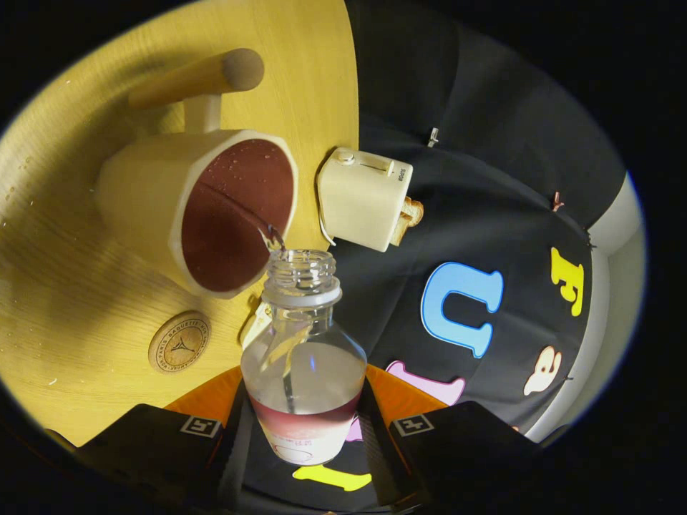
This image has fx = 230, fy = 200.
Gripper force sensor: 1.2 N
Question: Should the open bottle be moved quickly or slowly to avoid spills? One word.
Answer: Slowly

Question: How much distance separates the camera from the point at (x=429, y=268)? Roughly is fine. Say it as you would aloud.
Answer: six hundred ninety-three millimetres

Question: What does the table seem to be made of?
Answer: Light wood

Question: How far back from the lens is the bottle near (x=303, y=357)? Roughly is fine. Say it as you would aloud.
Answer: eighty-nine millimetres

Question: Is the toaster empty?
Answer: No, bread sticks out

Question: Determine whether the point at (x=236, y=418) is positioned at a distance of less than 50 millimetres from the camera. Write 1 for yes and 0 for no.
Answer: 0

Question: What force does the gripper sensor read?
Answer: 1.2 N

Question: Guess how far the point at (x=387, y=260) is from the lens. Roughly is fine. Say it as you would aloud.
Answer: seven hundred one millimetres

